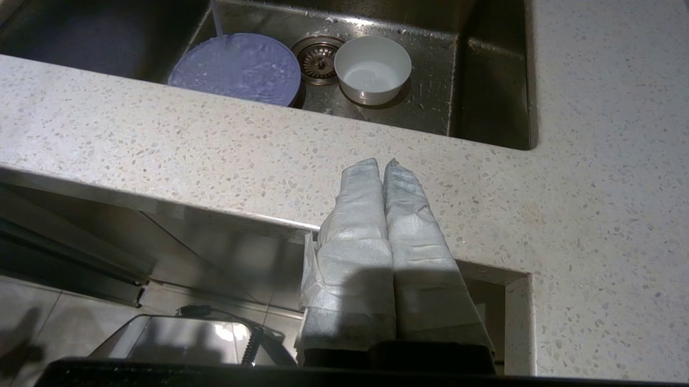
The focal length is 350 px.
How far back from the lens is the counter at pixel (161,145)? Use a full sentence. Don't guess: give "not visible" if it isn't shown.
The counter at pixel (161,145) is at a depth of 10.6 inches.

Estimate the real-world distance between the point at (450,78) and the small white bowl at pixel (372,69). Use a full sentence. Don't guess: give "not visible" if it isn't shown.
The real-world distance between the point at (450,78) and the small white bowl at pixel (372,69) is approximately 5.4 inches.

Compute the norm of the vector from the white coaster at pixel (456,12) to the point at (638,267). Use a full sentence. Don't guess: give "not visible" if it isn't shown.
not visible

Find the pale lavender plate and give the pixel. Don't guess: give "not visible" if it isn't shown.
(236,69)

